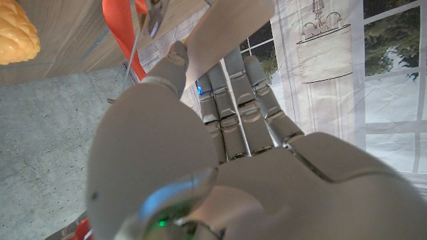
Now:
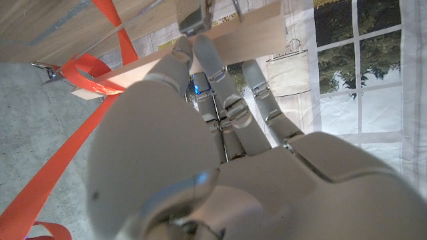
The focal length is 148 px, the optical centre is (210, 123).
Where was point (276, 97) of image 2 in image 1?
[309, 83]
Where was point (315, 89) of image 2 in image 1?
[359, 71]
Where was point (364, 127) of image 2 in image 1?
[425, 114]
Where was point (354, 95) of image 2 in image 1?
[415, 74]
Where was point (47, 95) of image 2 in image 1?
[99, 96]
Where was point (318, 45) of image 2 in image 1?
[366, 16]
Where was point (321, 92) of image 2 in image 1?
[367, 74]
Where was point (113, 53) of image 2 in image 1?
[143, 51]
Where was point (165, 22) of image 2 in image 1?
[186, 15]
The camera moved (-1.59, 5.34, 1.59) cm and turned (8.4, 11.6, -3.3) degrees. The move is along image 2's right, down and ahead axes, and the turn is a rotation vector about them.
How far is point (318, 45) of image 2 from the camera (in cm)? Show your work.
Match in image 1: (366, 16)
Lens distortion: small, but non-square pixels can throw off triangulation
Depth by eye ≈ 41.7 cm
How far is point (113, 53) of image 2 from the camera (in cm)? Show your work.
Match in image 1: (143, 51)
Lens distortion: small, but non-square pixels can throw off triangulation
Depth by eye ≈ 71.0 cm
